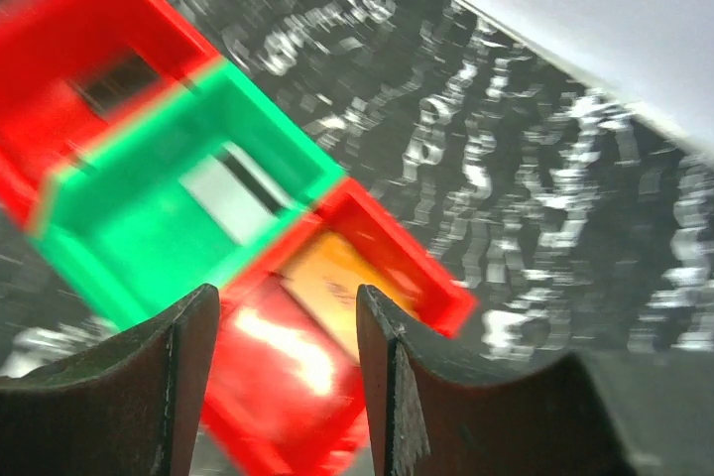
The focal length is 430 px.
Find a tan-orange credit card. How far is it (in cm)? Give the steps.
Pixel: (328, 270)
Edge pixels: (318, 322), (372, 268)
Apparent span = sqrt((372 - 318)**2 + (322 - 268)**2) = 76 px
Physical span ~ 6.0 cm
Depth = focal length * physical span / apparent span = 430 * 6.0 / 76 = 33.9 cm
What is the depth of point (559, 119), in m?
0.428
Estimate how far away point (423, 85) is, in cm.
41.3
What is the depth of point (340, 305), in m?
0.327
